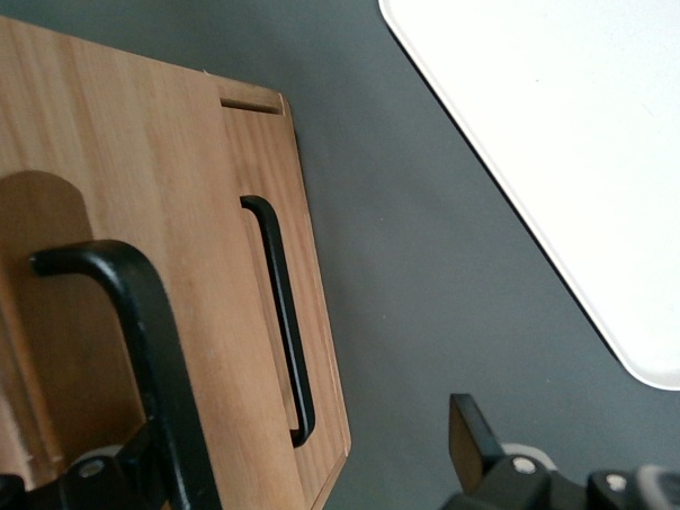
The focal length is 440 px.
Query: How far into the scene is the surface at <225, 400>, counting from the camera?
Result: The surface at <225, 400> sits about 0.209m away.
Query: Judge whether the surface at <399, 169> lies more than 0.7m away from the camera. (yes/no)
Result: no
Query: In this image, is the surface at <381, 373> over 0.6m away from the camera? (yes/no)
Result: no
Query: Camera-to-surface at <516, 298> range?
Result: The camera is 0.352m from the surface at <516, 298>.
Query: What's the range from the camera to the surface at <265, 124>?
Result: Approximately 0.326m.
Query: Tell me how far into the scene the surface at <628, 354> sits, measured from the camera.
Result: About 0.330m.
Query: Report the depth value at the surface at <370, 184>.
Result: 0.370m, roughly.
